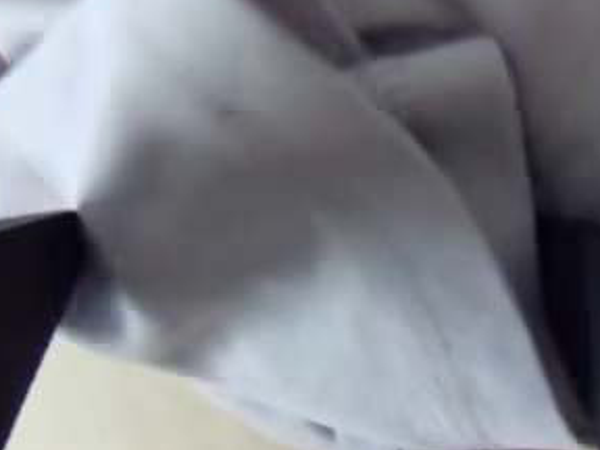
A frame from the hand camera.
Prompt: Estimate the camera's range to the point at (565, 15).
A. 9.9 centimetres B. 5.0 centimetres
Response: A. 9.9 centimetres

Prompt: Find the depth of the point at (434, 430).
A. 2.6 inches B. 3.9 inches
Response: B. 3.9 inches

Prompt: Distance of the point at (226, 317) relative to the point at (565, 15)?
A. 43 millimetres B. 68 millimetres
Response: B. 68 millimetres

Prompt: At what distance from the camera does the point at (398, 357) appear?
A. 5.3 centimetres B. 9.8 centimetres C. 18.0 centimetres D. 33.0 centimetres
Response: B. 9.8 centimetres

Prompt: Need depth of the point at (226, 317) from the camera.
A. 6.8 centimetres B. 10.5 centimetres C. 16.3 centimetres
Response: B. 10.5 centimetres

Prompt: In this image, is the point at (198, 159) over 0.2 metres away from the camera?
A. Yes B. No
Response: B. No

